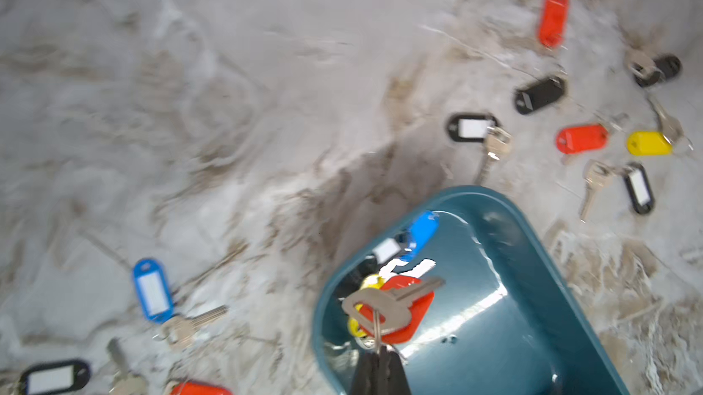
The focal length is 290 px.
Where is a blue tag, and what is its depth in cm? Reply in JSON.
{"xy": [149, 275], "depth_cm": 22.6}
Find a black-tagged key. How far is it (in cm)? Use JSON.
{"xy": [547, 90], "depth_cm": 25.6}
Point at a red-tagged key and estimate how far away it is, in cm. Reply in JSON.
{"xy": [556, 5], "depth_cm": 25.5}
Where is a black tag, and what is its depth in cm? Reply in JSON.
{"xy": [468, 127], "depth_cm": 25.0}
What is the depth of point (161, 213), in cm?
22.7
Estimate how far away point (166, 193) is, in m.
0.227
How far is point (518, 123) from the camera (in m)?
0.258
